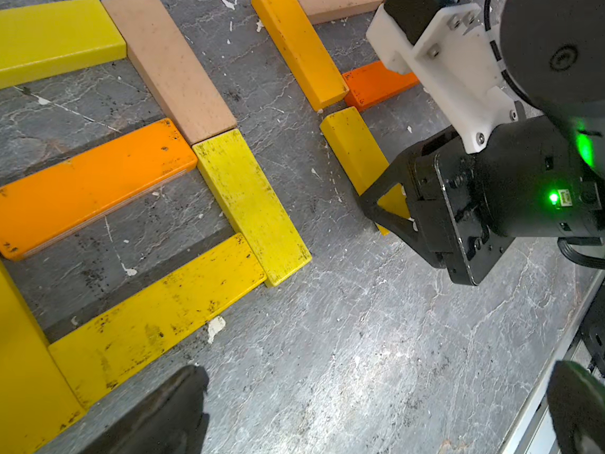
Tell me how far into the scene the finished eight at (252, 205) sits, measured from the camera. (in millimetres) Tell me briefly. Around 220 millimeters.
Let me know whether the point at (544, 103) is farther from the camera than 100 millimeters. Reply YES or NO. NO.
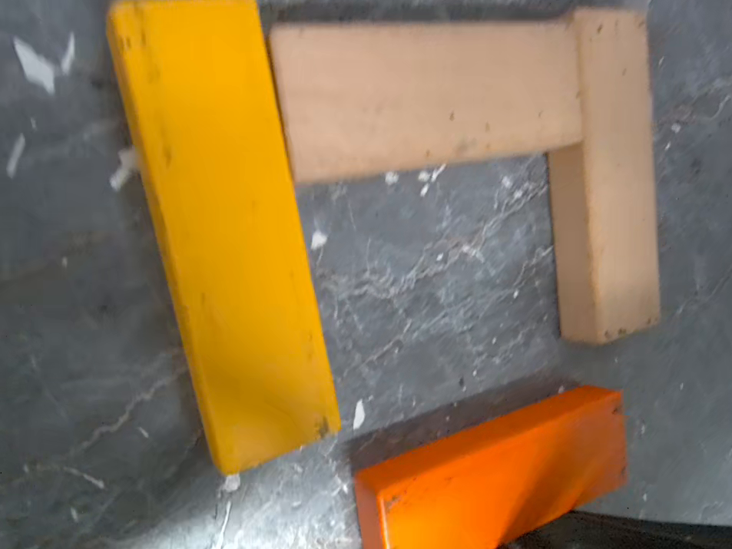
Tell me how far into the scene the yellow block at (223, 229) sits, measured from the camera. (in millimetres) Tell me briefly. Around 105 millimeters.
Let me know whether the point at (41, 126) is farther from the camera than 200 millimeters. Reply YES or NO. NO.
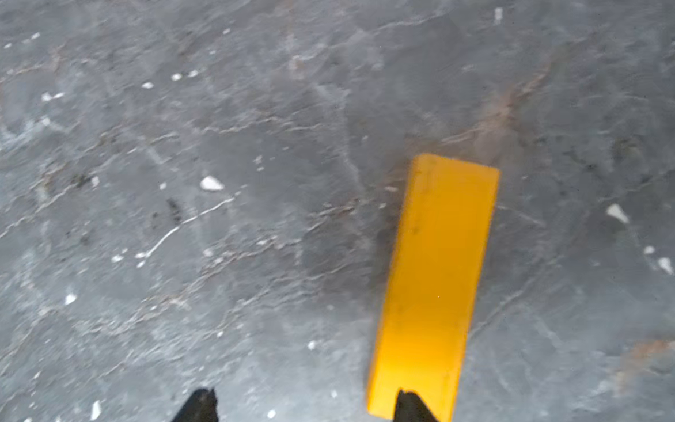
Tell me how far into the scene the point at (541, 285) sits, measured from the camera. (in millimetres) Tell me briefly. Around 161 millimeters.
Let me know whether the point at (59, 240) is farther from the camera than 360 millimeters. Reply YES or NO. NO.
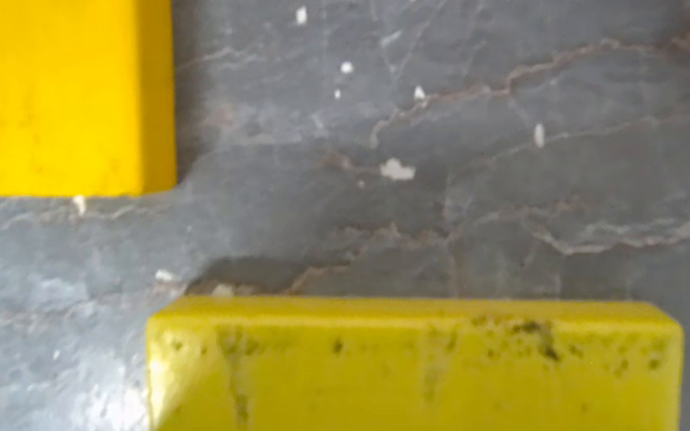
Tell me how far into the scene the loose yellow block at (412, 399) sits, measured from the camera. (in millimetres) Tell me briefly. Around 91 millimeters.
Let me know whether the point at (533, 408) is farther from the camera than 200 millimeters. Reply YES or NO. NO.
